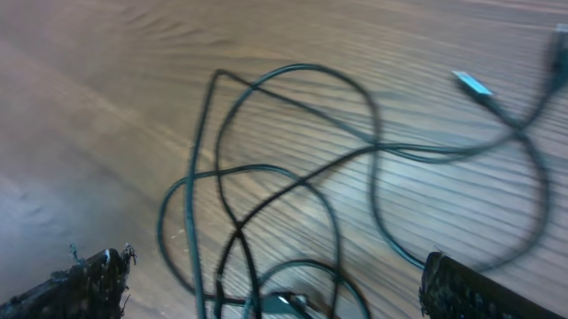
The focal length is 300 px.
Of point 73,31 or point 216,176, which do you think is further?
point 73,31

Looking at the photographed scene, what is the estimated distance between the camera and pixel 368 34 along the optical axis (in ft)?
0.899

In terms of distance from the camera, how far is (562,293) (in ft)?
0.653

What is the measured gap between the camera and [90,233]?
1.115 feet

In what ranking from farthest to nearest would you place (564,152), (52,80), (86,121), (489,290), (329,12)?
(52,80), (86,121), (329,12), (564,152), (489,290)

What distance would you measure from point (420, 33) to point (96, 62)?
1.288 feet

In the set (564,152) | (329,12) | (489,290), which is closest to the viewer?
(489,290)

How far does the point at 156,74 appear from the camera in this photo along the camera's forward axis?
35.1cm

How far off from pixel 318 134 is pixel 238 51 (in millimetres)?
131

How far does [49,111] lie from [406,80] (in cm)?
45.5

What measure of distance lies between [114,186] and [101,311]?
0.298 m

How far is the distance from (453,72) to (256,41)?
0.620 feet

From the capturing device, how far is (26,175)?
0.396 meters

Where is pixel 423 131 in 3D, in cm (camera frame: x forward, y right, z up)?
(24.4, 11.3, 2.3)

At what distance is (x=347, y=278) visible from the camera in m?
0.243

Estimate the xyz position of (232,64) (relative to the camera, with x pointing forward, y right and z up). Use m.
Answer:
(0.318, -0.055, 0.101)

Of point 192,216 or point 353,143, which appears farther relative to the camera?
point 192,216

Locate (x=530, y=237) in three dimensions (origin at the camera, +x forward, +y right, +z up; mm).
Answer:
(209, 172, -54)

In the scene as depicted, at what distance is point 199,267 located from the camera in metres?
0.288

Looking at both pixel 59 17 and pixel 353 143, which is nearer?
pixel 353 143

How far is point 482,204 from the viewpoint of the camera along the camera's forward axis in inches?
8.73

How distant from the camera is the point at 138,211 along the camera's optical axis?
323mm

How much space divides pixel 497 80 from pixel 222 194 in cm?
25.4
